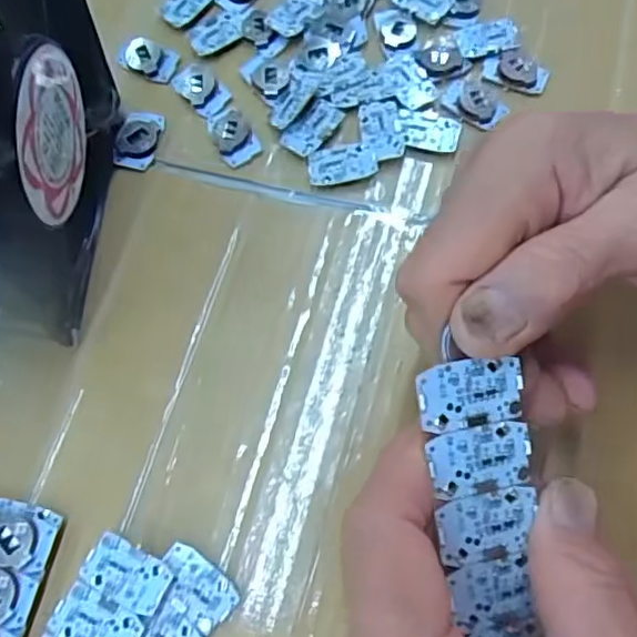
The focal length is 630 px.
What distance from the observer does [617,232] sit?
16.2 centimetres

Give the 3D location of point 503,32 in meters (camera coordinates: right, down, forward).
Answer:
(0.087, -0.135, 0.298)

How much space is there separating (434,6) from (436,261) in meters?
0.19

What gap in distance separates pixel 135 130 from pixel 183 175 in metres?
0.03

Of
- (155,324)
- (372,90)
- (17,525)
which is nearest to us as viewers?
(17,525)

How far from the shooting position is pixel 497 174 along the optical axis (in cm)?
16.9

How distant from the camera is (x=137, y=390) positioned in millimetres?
246

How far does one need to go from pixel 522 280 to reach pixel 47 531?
0.601ft

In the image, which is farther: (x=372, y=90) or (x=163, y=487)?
(x=372, y=90)

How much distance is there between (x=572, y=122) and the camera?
0.17 metres

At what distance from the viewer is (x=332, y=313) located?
25.8 cm

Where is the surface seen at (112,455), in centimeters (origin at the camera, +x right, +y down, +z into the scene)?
(-7.8, 5.2, 23.7)

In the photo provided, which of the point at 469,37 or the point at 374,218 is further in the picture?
the point at 469,37

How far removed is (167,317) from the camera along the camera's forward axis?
0.26m

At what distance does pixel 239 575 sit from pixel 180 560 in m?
0.02

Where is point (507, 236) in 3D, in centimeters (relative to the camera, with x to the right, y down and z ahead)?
(5.1, -2.2, 17.0)

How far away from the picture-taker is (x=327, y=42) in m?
0.30

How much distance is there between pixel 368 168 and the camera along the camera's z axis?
27.5cm

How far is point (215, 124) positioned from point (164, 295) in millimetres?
84

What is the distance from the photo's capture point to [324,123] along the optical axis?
285 mm

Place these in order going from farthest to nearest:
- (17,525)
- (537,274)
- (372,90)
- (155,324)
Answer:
(372,90) > (155,324) > (17,525) > (537,274)

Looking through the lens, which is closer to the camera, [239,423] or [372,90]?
[239,423]

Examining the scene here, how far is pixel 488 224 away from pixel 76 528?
0.586ft
